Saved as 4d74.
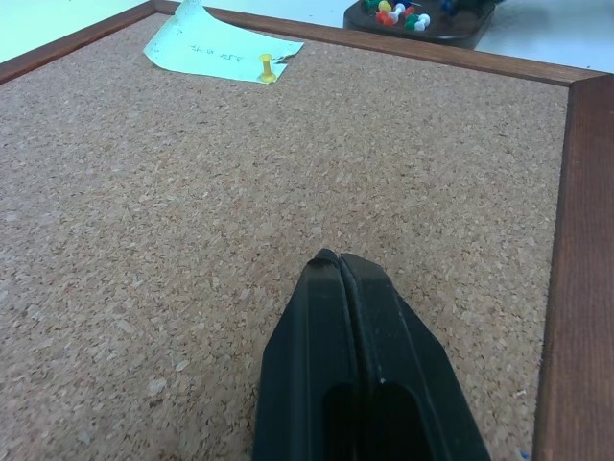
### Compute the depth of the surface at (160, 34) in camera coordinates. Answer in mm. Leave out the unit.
208

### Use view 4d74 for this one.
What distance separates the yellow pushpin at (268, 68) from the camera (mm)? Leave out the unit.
191

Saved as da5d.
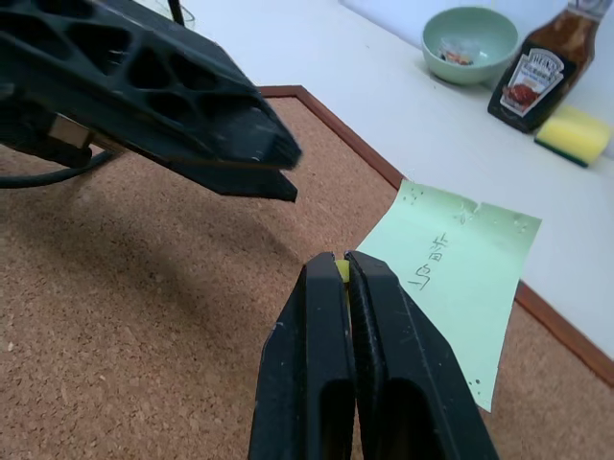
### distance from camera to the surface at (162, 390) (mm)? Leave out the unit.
138

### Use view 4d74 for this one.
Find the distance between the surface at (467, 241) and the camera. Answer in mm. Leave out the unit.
115

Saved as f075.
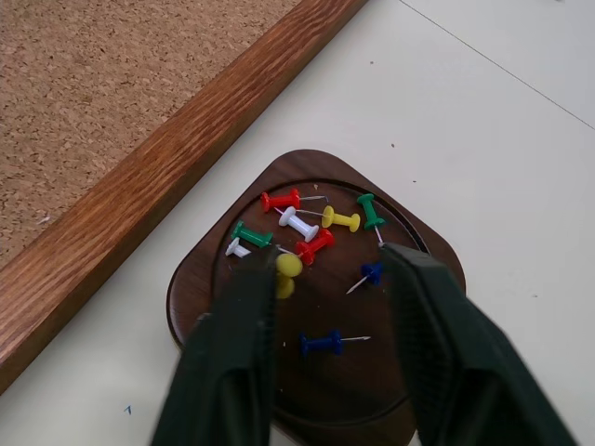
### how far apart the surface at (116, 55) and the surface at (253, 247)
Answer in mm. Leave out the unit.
86

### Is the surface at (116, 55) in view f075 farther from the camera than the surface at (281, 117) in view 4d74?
no

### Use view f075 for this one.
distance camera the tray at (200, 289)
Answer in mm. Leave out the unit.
114

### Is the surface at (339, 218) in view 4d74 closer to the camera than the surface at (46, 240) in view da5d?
yes

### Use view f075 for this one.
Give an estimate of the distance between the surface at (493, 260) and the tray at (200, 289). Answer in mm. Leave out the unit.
132

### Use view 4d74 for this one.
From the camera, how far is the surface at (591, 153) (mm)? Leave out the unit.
140

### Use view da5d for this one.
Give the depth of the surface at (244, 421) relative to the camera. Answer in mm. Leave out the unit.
138

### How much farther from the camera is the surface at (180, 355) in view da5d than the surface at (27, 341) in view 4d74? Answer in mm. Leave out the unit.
54

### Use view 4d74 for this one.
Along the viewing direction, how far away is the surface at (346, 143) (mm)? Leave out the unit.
150

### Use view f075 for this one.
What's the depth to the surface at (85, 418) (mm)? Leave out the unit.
101

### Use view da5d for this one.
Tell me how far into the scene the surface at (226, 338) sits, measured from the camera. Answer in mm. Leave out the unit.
160

